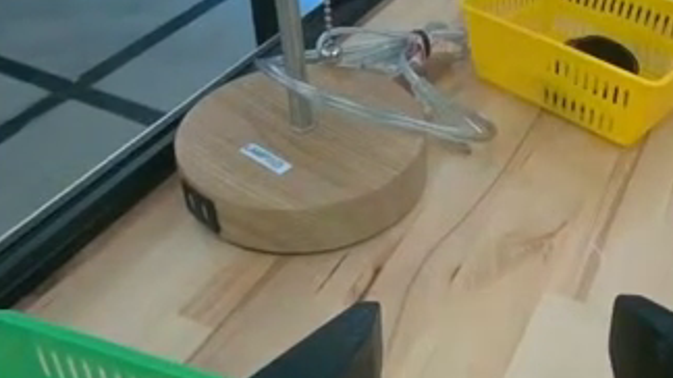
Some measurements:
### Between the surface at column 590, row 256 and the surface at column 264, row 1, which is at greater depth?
the surface at column 264, row 1

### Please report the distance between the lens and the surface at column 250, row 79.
0.425 m

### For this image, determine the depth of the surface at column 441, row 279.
0.337 m

